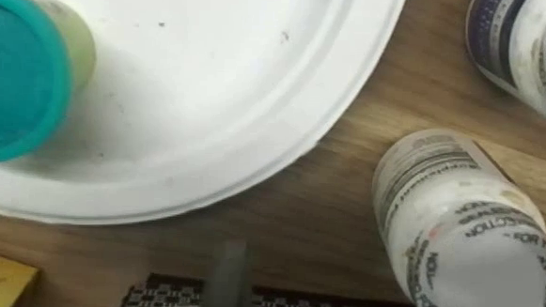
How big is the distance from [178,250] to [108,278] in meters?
0.031

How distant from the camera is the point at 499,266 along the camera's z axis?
0.566 feet

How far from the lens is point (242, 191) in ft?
0.863

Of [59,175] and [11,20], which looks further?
[59,175]

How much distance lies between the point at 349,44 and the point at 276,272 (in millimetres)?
98

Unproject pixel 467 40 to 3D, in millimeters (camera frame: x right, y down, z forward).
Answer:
(68, -39, 239)

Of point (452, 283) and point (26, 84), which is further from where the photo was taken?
point (26, 84)

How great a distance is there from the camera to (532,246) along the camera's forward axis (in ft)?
0.566

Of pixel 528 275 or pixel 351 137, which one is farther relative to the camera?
pixel 351 137

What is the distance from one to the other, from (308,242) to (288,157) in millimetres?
46

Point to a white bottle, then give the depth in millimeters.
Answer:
(467, 243), 172 millimeters

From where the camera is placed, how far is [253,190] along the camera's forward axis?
0.262 metres

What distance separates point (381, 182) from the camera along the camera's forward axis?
0.240 m

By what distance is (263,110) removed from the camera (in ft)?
0.789

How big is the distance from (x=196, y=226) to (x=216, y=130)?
43 millimetres

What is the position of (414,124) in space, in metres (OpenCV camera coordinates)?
(0.053, -0.011, 0.253)

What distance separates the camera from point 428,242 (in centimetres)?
17.8

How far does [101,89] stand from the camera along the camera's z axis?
252 mm
